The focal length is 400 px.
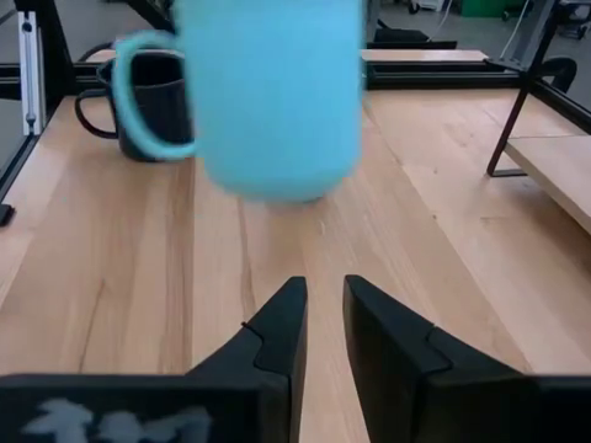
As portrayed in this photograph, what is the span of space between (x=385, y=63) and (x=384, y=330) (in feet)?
2.19

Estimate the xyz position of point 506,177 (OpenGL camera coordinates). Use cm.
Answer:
(24.2, 5.0, -46.1)

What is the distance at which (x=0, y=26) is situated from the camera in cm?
325.0

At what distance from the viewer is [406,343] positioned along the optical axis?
0.07m

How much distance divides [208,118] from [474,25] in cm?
445.7

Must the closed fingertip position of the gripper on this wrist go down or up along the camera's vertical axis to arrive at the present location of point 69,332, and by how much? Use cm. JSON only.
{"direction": "down", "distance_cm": 6.0}

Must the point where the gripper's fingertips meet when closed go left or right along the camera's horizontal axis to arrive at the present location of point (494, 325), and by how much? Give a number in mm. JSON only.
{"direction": "right", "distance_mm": 144}

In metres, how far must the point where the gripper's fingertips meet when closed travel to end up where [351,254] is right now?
0.25

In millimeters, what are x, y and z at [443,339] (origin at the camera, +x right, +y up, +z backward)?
(25, -20, -69)

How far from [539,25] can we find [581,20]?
1.81 m

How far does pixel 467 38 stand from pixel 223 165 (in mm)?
3994

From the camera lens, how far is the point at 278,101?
16.3cm

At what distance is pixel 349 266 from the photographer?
342 millimetres

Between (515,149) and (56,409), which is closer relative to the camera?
(56,409)

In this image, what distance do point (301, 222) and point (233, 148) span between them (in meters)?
0.21

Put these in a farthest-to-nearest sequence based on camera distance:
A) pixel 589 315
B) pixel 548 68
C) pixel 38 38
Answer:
pixel 548 68
pixel 38 38
pixel 589 315

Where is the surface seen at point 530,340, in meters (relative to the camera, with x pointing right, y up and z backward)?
(0.175, -0.089, -0.299)

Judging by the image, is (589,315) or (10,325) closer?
(10,325)

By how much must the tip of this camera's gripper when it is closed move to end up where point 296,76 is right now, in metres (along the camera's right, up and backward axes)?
(-0.007, 0.076, -0.049)

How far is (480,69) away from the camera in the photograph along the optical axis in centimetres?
68.7

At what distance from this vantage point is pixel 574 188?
37.3 cm

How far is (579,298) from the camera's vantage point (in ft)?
1.09

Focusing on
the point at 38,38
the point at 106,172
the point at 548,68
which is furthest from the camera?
the point at 548,68

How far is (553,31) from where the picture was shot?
14.42 inches

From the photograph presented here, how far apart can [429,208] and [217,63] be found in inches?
12.01

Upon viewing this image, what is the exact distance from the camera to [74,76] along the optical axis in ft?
1.78

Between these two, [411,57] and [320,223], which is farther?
[411,57]
